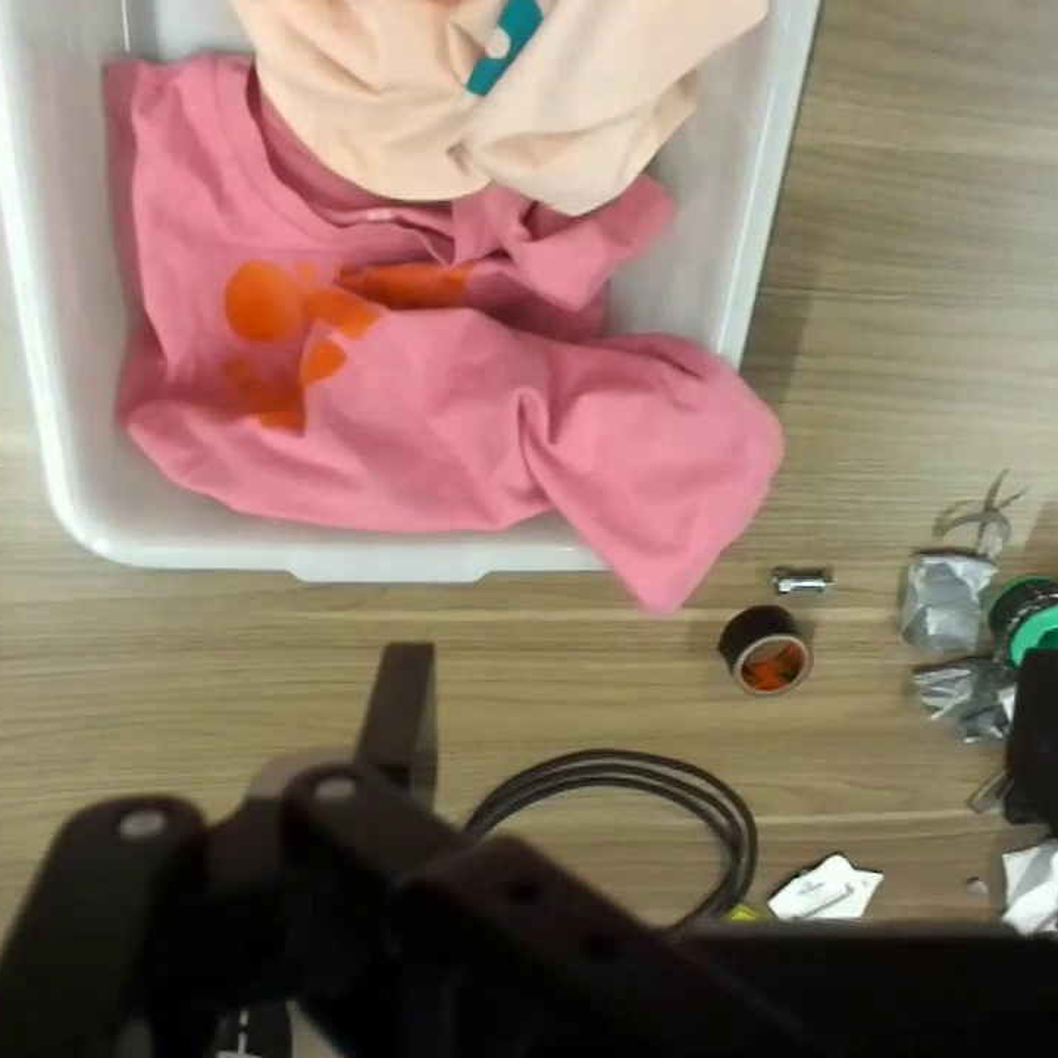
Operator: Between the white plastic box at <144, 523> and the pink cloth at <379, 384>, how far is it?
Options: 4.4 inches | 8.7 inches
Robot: 4.4 inches
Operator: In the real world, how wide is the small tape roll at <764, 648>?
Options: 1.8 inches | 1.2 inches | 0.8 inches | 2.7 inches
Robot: 1.8 inches
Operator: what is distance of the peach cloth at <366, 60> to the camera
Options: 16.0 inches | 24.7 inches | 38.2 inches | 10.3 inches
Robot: 16.0 inches
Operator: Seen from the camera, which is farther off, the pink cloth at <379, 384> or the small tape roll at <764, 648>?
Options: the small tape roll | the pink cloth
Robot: the small tape roll
